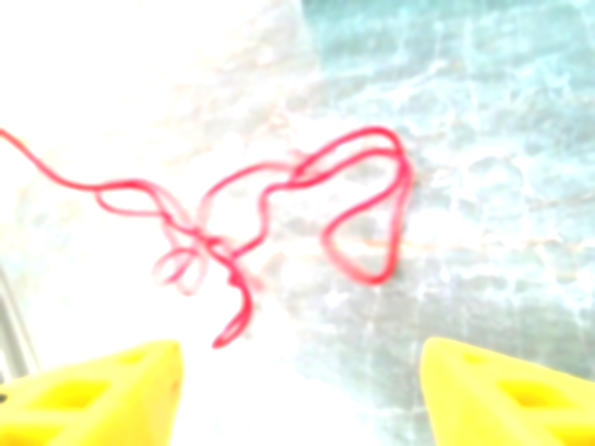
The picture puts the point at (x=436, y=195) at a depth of 156 mm.
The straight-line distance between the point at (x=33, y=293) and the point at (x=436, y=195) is 382 mm.
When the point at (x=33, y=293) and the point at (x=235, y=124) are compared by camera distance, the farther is the point at (x=33, y=293).
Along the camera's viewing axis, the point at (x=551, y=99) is 144 mm out.
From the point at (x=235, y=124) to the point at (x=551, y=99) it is 192 mm.
